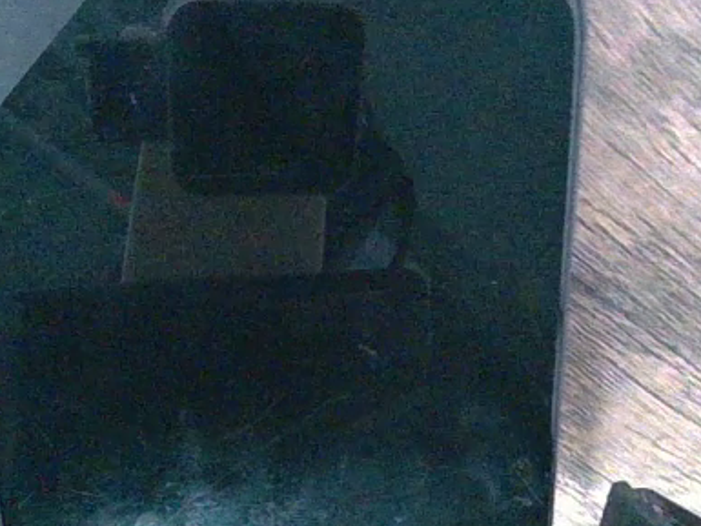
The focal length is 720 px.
1. Is the camera more than 200 mm away from pixel (x=73, y=435)? Yes or no?
no
2. Estimate depth: pixel (x=346, y=388). (Unit: mm) Tell me briefly.
The camera is 87 mm from pixel (x=346, y=388).
3. What's the distance from my viewpoint to pixel (x=235, y=452) (mm)? Tell me briefly.
The camera is 86 mm from pixel (x=235, y=452).
4. How far back from the lens is pixel (x=448, y=73) (mm)? Tell me briefly.
The camera is 82 mm from pixel (x=448, y=73).
5. Give me the range from the camera to pixel (x=193, y=454). (Unit: mm) Tell me briefly.
85 mm.
6. Estimate the distance between the camera and pixel (x=603, y=326). (Unit: mm) Tell me briefly.
Its depth is about 100 mm.
7. Please report the distance between the lens and pixel (x=414, y=430). (Unit: mm) Tell me briefly.
Roughly 89 mm from the viewpoint.
